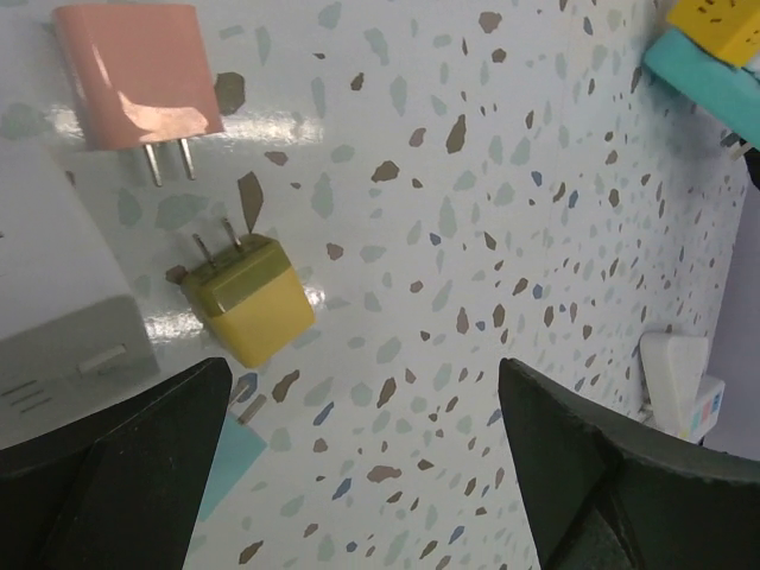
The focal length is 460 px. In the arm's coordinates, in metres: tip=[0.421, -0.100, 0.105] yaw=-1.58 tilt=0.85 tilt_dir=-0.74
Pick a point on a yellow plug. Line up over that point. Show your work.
Yellow plug: at (246, 293)
Spot straight below the gripper: (274, 314)
Gap right in the picture ~ -0.012 m
Gap up in the picture ~ 0.011 m
Picture right, in the arm's axes = (cos(yaw), sin(yaw)) = (cos(-1.58), sin(-1.58)) = (-0.009, -1.000)
Picture up, in the arm's axes = (-sin(yaw), cos(yaw)) = (1.000, -0.009)
Move = gap right * picture right + gap up * picture up = -0.012 * (-0.009, -1.000) + 0.011 * (1.000, -0.009) = (0.011, 0.012) m
Goal = tip + move = (0.421, -0.100) + (0.011, 0.012) = (0.432, -0.088) m
Length of the move = sqrt(0.011**2 + 0.012**2) = 0.016 m
Already lined up (within 0.02 m)? 0.016 < 0.02, so yes
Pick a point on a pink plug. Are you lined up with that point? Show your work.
Pink plug: at (144, 83)
Spot straight below the gripper: (274, 314)
Gap right in the picture ~ -0.043 m
Gap up in the picture ~ 0.087 m
Picture right, in the arm's axes = (cos(yaw), sin(yaw)) = (cos(-1.58), sin(-1.58)) = (-0.009, -1.000)
Picture up, in the arm's axes = (-sin(yaw), cos(yaw)) = (1.000, -0.009)
Move = gap right * picture right + gap up * picture up = -0.043 * (-0.009, -1.000) + 0.087 * (1.000, -0.009) = (0.087, 0.042) m
Goal = tip + move = (0.421, -0.100) + (0.087, 0.042) = (0.508, -0.058) m
Length of the move = sqrt(0.087**2 + 0.042**2) = 0.097 m
Lined up (within 0.02 m)? 0.097 >= 0.02, so no
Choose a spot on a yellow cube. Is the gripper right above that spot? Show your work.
Yellow cube: at (724, 26)
Spot straight below the gripper: (274, 314)
Gap right in the picture ~ 0.369 m
Gap up in the picture ~ 0.172 m
Picture right, in the arm's axes = (cos(yaw), sin(yaw)) = (cos(-1.58), sin(-1.58)) = (-0.009, -1.000)
Picture up, in the arm's axes = (-sin(yaw), cos(yaw)) = (1.000, -0.009)
Move = gap right * picture right + gap up * picture up = 0.369 * (-0.009, -1.000) + 0.172 * (1.000, -0.009) = (0.169, -0.371) m
Goal = tip + move = (0.421, -0.100) + (0.169, -0.371) = (0.590, -0.471) m
Length of the move = sqrt(0.169**2 + (-0.371)**2) = 0.408 m
Lined up (within 0.02 m)? 0.408 >= 0.02, so no
